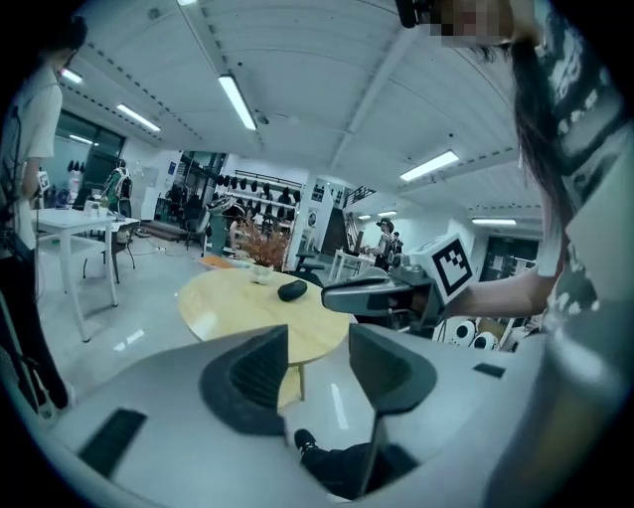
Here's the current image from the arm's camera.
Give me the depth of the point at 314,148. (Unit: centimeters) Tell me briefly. From the viewpoint of this photo, the point at 314,148 is 297.5 cm away.
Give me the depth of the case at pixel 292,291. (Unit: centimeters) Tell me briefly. From the viewpoint of this photo, the case at pixel 292,291 is 53.7 cm away.
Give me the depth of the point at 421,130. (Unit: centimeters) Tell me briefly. From the viewpoint of this photo, the point at 421,130 is 150.6 cm away.
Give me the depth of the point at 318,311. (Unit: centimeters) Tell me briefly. From the viewpoint of this photo, the point at 318,311 is 51.8 cm away.
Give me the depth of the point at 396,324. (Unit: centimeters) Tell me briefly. From the viewpoint of this photo, the point at 396,324 is 16.5 cm away.
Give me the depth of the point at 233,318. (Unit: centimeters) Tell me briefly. From the viewpoint of this photo, the point at 233,318 is 35.1 cm away.
